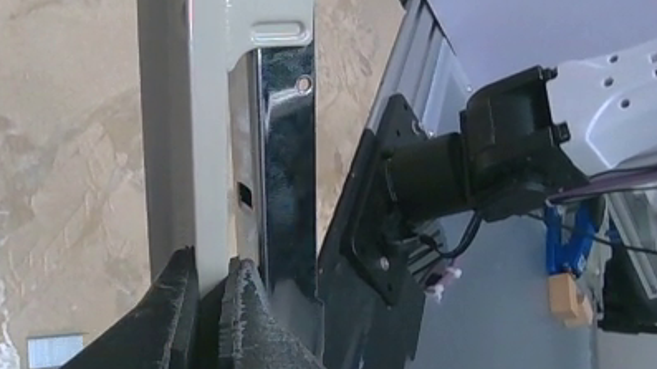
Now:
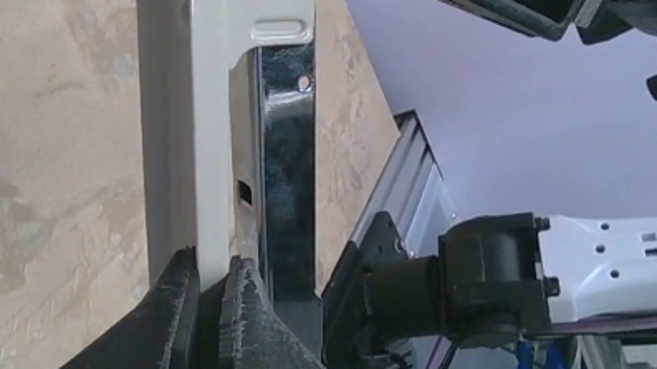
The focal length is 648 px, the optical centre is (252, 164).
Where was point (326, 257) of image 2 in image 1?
[344, 146]
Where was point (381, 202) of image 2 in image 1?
[394, 85]
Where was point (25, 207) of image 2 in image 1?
[20, 138]
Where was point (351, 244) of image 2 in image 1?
[368, 131]
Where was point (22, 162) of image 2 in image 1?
[8, 92]
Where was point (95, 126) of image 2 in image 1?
[80, 43]
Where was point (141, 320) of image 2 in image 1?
on the gripper
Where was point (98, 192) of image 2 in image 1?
[95, 112]
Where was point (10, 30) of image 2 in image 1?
out of view
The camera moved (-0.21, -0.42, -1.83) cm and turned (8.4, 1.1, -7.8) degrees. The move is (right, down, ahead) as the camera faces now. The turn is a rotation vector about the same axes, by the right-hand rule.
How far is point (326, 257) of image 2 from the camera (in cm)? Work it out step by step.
Match in image 1: (344, 146)
Lens distortion: small
Without the rotation = (344, 146) rotated by (-8.4, -1.1, 7.8) degrees = (327, 253)
Disparity in y = 253 - 257 = -4 px, too small to triangulate
Depth ≈ 52.0 cm
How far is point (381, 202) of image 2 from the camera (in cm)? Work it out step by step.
Match in image 1: (394, 85)
Lens distortion: small
Without the rotation = (394, 85) rotated by (-8.4, -1.1, 7.8) degrees = (383, 199)
Disparity in y = 199 - 202 = -3 px, too small to triangulate
Depth ≈ 63.0 cm
